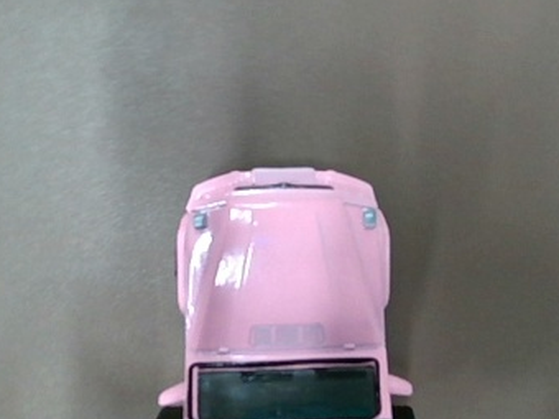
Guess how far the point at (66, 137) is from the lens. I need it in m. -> About 0.170 m.
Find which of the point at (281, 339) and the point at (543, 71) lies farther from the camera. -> The point at (543, 71).
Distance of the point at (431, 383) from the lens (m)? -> About 0.182 m.
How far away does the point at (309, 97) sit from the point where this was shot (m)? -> About 0.172 m.
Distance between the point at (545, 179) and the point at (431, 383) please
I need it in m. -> About 0.067 m.
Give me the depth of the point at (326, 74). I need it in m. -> About 0.172 m.
